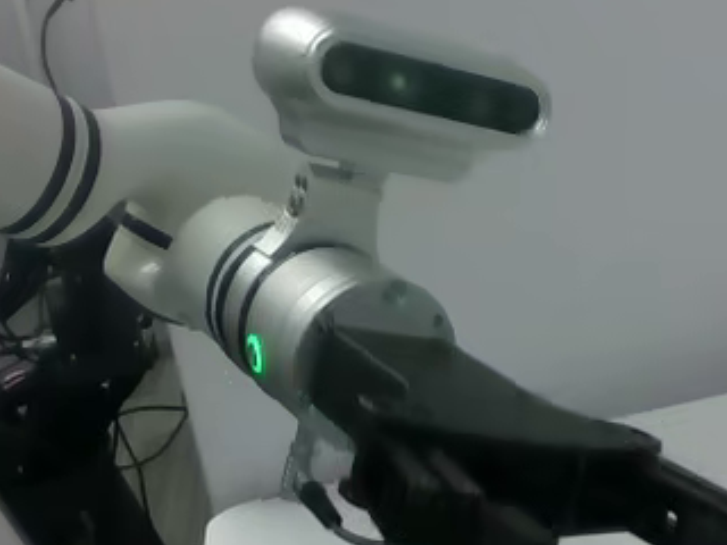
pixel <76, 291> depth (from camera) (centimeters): 168
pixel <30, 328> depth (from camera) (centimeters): 173
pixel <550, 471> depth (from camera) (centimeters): 41
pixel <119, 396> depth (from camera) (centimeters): 181
